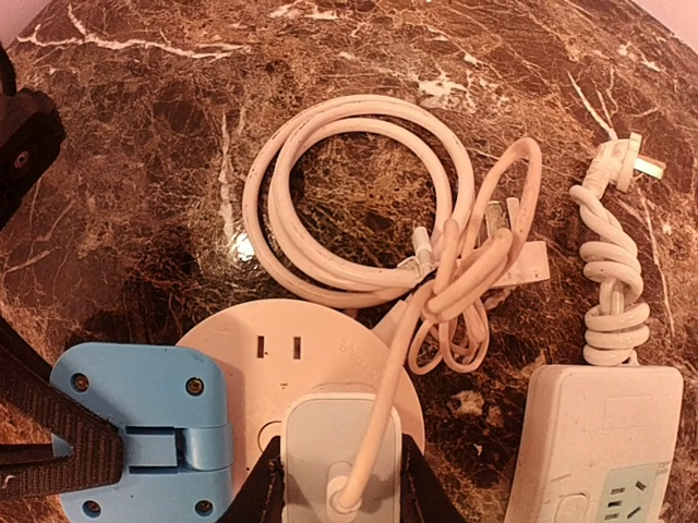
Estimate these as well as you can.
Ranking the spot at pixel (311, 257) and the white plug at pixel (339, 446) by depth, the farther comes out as the spot at pixel (311, 257).
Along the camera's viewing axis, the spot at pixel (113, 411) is 89 millimeters out.
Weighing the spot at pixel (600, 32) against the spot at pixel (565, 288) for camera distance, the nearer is the spot at pixel (565, 288).
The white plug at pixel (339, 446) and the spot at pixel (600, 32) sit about 314 millimeters from each other.
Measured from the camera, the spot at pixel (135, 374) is 94 millimeters away.
